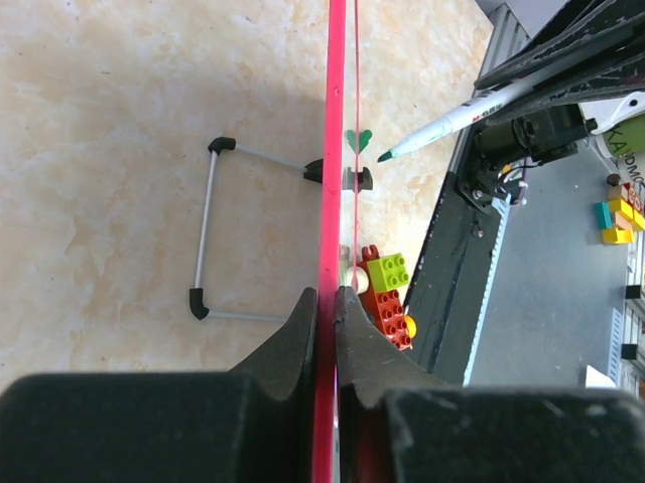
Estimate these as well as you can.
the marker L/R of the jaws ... Right.
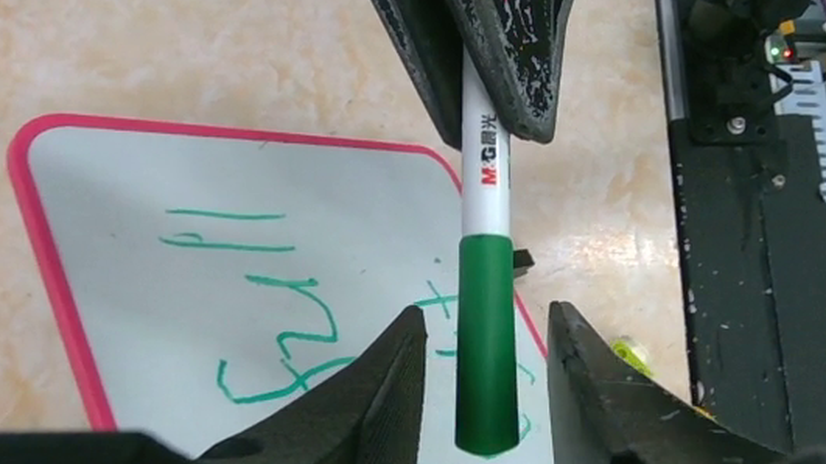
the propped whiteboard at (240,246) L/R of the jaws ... Left.
